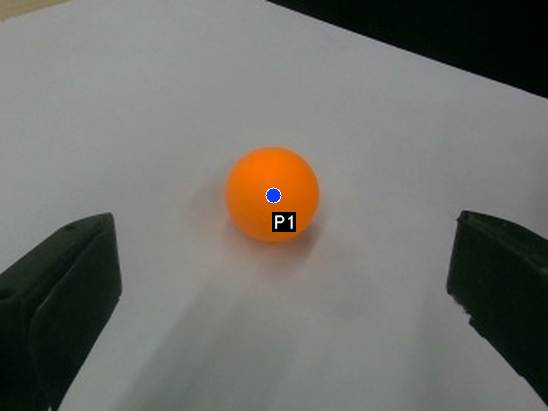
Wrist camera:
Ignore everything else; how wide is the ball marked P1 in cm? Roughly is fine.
4
